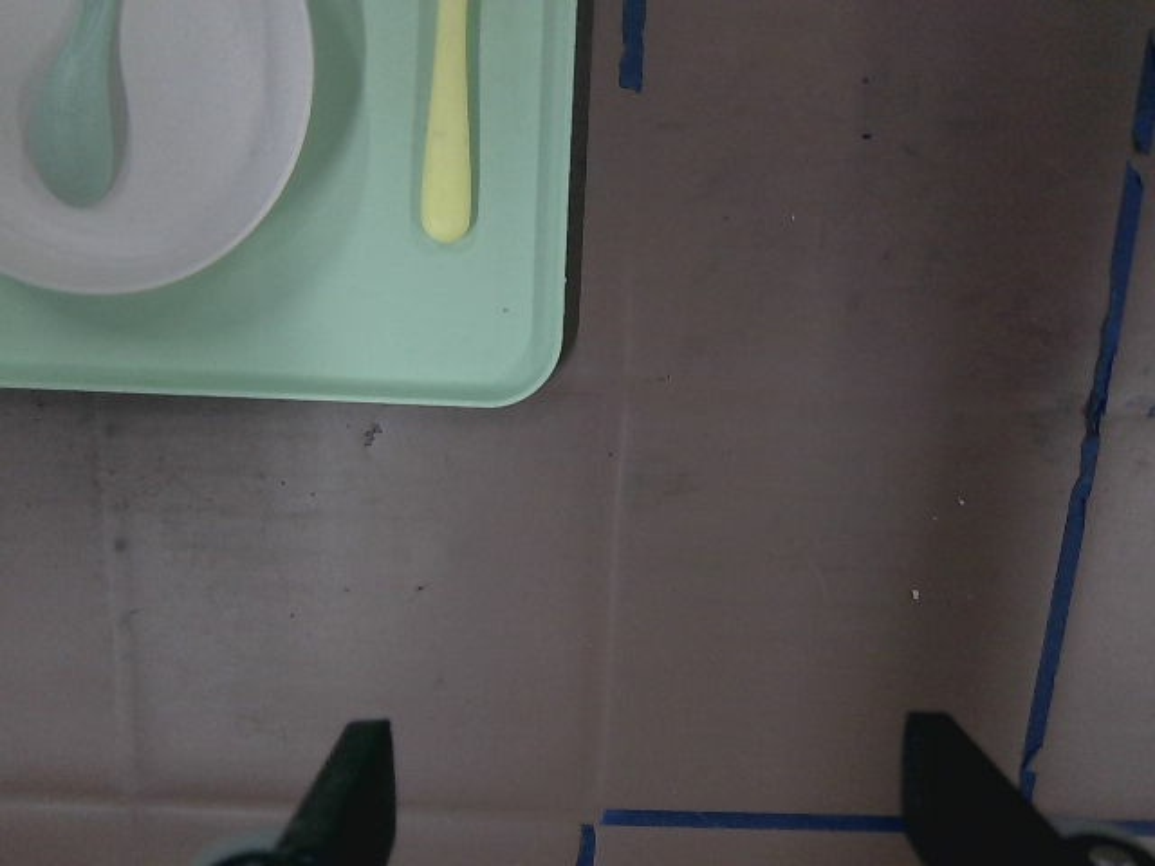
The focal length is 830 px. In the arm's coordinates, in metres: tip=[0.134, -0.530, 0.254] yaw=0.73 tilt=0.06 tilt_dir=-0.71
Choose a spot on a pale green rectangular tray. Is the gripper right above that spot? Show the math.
Pale green rectangular tray: pixel (338, 305)
Where the gripper would land: (603, 470)
Offset right in the image ~ -0.123 m
Offset up in the image ~ 0.083 m
Image right, in the arm's axes = (cos(yaw), sin(yaw)) = (cos(0.73), sin(0.73)) = (0.745, 0.667)
Image up, in the arm's axes = (-sin(yaw), cos(yaw)) = (-0.667, 0.745)
Move = offset right * image right + offset up * image up = -0.123 * (0.745, 0.667) + 0.083 * (-0.667, 0.745) = (-0.147, -0.020) m
Goal = tip + move = (0.134, -0.530) + (-0.147, -0.020) = (-0.013, -0.550) m
Distance to move = sqrt((-0.147)**2 + (-0.020)**2) = 0.148 m
Lined up (within 0.02 m)? 0.148 >= 0.02, so no
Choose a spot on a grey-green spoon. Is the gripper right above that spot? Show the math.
Grey-green spoon: pixel (74, 109)
Where the gripper would land: (603, 470)
Offset right in the image ~ -0.231 m
Offset up in the image ~ 0.172 m
Image right, in the arm's axes = (cos(yaw), sin(yaw)) = (cos(0.73), sin(0.73)) = (0.745, 0.667)
Image up, in the arm's axes = (-sin(yaw), cos(yaw)) = (-0.667, 0.745)
Move = offset right * image right + offset up * image up = -0.231 * (0.745, 0.667) + 0.172 * (-0.667, 0.745) = (-0.287, -0.026) m
Goal = tip + move = (0.134, -0.530) + (-0.287, -0.026) = (-0.153, -0.556) m
Distance to move = sqrt((-0.287)**2 + (-0.026)**2) = 0.288 m
Lined up (within 0.02 m)? 0.288 >= 0.02, so no
